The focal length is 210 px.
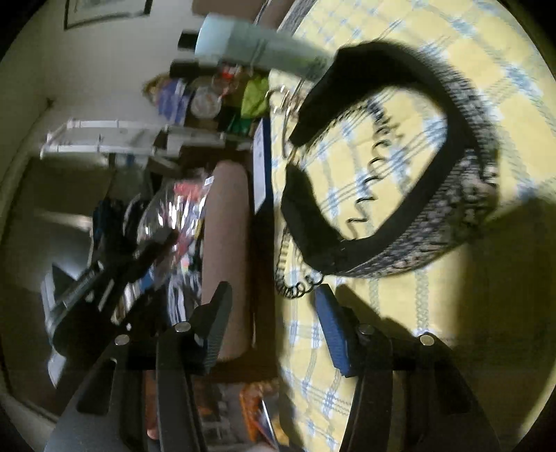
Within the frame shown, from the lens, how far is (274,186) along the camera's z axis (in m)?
0.24

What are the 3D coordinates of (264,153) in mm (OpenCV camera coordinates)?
(-31, -276, 722)

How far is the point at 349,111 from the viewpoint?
125 millimetres

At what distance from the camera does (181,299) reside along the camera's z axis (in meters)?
0.64

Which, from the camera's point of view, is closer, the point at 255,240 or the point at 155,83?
the point at 255,240

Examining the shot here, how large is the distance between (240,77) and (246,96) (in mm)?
123

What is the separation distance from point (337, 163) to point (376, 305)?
0.313 feet

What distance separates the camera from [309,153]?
0.17 metres

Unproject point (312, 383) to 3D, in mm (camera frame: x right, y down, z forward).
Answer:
(30, 113, 129)

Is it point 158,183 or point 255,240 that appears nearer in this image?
point 255,240

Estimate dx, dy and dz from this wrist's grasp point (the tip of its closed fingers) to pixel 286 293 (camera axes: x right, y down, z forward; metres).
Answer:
(0.011, 0.018, 0.056)

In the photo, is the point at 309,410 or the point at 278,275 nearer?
the point at 309,410

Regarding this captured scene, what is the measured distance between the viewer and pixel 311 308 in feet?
0.48

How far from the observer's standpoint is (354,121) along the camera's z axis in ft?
0.40

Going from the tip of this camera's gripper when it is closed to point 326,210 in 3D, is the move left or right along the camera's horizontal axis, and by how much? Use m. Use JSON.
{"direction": "right", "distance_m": 0.037}

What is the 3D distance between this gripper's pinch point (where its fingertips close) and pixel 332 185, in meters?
0.08

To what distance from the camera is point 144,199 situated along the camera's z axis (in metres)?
0.93

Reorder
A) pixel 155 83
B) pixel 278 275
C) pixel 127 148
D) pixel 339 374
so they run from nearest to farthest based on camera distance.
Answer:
1. pixel 339 374
2. pixel 278 275
3. pixel 127 148
4. pixel 155 83

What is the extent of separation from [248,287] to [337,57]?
0.62m

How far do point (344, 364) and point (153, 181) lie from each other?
1.25 meters

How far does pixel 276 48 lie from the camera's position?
3.99 inches

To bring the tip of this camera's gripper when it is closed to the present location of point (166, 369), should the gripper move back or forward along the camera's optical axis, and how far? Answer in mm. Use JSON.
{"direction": "back", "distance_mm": 77}

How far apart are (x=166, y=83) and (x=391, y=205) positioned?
1.88 m

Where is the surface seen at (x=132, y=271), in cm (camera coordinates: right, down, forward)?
(-10.7, 3.0, 13.6)

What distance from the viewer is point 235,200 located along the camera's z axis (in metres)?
0.72

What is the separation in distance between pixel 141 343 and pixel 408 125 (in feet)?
0.51

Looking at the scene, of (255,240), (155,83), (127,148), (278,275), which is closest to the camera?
(278,275)
